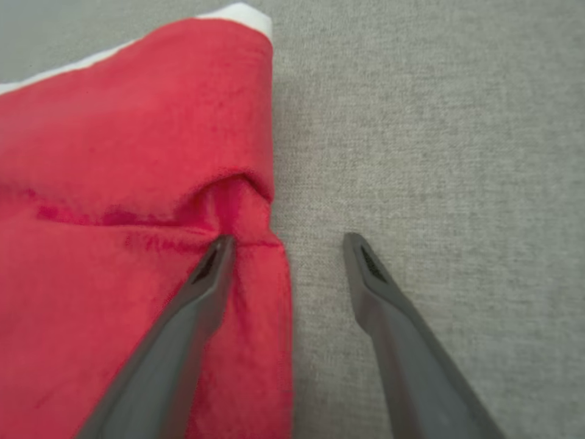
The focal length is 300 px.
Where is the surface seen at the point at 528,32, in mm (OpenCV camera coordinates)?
(95, -76, 122)

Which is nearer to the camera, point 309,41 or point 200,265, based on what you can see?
point 200,265

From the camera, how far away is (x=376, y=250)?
0.327 feet

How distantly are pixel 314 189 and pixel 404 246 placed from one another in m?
0.036

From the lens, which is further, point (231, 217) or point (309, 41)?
point (309, 41)

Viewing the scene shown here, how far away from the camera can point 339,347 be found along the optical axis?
0.092m

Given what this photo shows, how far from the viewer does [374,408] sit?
3.34 inches

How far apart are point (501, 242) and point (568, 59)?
81 mm

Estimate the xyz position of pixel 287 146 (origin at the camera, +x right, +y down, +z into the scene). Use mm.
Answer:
(-2, -29, 121)

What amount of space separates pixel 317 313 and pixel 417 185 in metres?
0.055

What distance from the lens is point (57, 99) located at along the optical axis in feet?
0.355

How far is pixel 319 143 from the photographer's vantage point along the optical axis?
11.9cm

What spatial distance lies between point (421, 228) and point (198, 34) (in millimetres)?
95

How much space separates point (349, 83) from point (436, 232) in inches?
2.80

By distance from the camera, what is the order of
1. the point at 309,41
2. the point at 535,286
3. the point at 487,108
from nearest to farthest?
the point at 535,286 → the point at 487,108 → the point at 309,41

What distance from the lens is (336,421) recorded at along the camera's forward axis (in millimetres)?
86

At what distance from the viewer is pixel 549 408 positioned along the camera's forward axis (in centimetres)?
7.8

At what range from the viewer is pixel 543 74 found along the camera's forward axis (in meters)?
0.113

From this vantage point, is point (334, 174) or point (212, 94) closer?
point (212, 94)

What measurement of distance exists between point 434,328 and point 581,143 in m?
0.080

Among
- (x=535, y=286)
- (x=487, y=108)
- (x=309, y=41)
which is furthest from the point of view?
(x=309, y=41)

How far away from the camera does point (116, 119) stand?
0.088 metres

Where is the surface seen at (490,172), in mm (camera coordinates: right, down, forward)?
(66, -16, 103)
